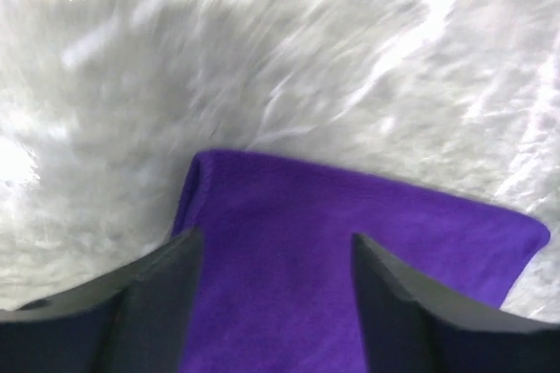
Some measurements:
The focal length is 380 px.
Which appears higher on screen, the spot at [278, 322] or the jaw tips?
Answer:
The jaw tips.
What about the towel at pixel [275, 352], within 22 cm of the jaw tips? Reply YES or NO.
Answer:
YES.
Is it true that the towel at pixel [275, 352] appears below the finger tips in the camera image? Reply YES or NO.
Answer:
YES.
